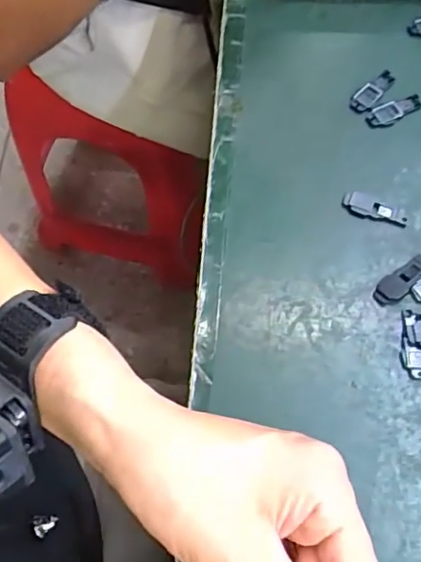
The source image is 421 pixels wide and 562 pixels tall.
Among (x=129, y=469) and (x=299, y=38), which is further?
(x=299, y=38)

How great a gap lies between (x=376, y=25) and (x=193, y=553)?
38.0cm

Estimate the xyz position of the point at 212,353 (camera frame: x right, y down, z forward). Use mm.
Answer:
(1, 42, 322)

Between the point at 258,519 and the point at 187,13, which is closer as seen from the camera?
the point at 258,519

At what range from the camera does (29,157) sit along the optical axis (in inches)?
34.74

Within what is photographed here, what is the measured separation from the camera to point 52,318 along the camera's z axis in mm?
245

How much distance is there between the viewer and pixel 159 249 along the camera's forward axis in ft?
3.425

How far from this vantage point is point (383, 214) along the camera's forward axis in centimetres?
35.4

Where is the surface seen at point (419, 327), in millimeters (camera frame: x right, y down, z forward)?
(120, 27, 322)

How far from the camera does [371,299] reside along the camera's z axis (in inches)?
13.08

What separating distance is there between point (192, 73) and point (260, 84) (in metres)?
0.267

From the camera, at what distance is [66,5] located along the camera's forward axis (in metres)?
0.431

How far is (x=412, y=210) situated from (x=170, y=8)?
1.317 feet

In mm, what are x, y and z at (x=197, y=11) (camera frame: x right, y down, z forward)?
(-14, -295, 626)

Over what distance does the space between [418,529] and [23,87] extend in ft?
2.261

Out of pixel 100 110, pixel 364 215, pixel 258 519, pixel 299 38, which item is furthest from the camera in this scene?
pixel 100 110

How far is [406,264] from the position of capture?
33.9 cm

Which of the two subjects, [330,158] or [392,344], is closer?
[392,344]

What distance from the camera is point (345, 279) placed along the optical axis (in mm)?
337

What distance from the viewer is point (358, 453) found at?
11.77 inches

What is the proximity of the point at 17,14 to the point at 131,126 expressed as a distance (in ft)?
0.888

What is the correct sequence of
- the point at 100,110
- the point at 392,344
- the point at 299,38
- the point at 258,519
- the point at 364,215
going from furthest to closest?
the point at 100,110
the point at 299,38
the point at 364,215
the point at 392,344
the point at 258,519

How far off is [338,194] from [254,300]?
0.300ft
